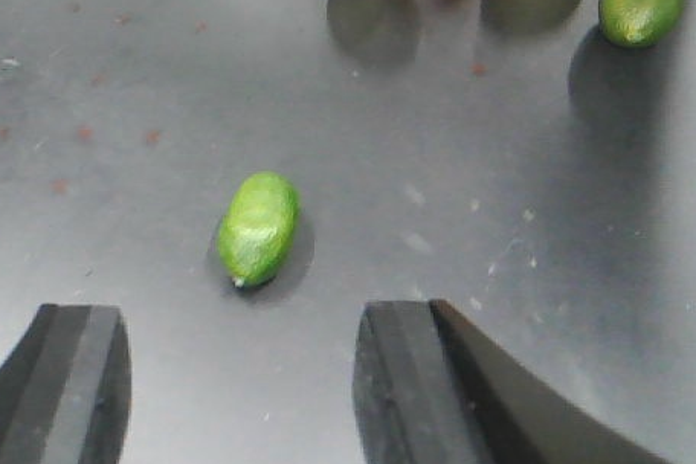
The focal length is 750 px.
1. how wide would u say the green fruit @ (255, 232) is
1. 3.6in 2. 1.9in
2.
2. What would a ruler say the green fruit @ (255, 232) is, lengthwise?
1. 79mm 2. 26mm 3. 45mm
1.
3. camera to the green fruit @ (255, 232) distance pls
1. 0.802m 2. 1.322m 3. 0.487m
3.
